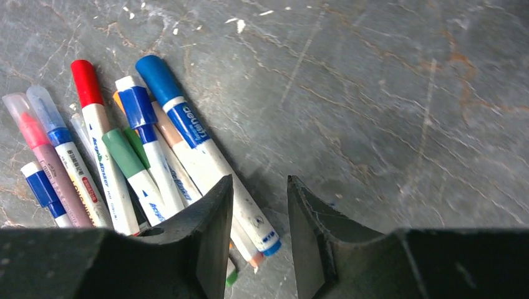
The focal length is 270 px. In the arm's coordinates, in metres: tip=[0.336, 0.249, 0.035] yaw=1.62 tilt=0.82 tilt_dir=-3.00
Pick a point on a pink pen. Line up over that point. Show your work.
Pink pen: pixel (15, 99)
Where the gripper would land: (264, 173)
Gap right in the image ~ -0.164 m
Gap up in the image ~ 0.048 m
Image right, in the arm's axes = (cos(yaw), sin(yaw)) = (cos(1.62), sin(1.62)) = (-0.049, 0.999)
Image up, in the arm's axes = (-sin(yaw), cos(yaw)) = (-0.999, -0.049)
Move = gap right * image right + gap up * image up = -0.164 * (-0.049, 0.999) + 0.048 * (-0.999, -0.049) = (-0.040, -0.166) m
Goal = tip + move = (0.336, 0.249) + (-0.040, -0.166) = (0.296, 0.083) m
Length of the move = sqrt((-0.040)**2 + (-0.166)**2) = 0.171 m
Lined up before the move (within 0.02 m)? 0.171 >= 0.02, so no
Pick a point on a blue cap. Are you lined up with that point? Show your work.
Blue cap: pixel (153, 70)
Where the gripper would land: (264, 173)
Gap right in the image ~ -0.066 m
Gap up in the image ~ 0.064 m
Image right, in the arm's axes = (cos(yaw), sin(yaw)) = (cos(1.62), sin(1.62)) = (-0.049, 0.999)
Image up, in the arm's axes = (-sin(yaw), cos(yaw)) = (-0.999, -0.049)
Move = gap right * image right + gap up * image up = -0.066 * (-0.049, 0.999) + 0.064 * (-0.999, -0.049) = (-0.061, -0.069) m
Goal = tip + move = (0.336, 0.249) + (-0.061, -0.069) = (0.275, 0.180) m
Length of the move = sqrt((-0.061)**2 + (-0.069)**2) = 0.092 m
Lined up (within 0.02 m)? 0.092 >= 0.02, so no
